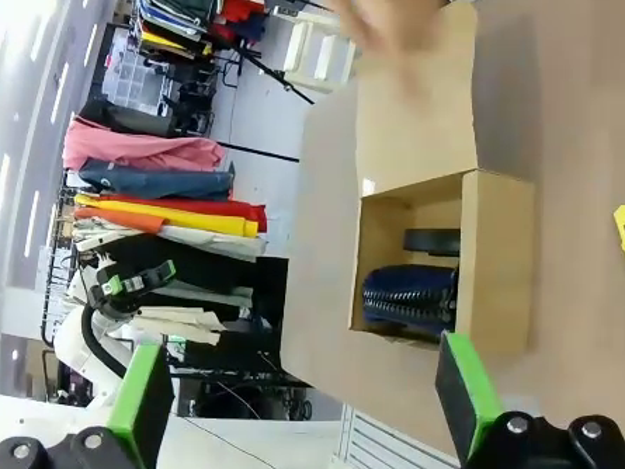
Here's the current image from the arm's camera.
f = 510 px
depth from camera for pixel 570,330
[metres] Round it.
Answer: 0.44 metres
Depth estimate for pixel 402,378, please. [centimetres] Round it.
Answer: 69 centimetres
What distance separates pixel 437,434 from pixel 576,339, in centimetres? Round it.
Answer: 24 centimetres
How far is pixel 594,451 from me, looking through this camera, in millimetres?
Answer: 87 millimetres
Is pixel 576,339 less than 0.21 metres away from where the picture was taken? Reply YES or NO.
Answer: NO
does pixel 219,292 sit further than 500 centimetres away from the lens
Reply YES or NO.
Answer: NO
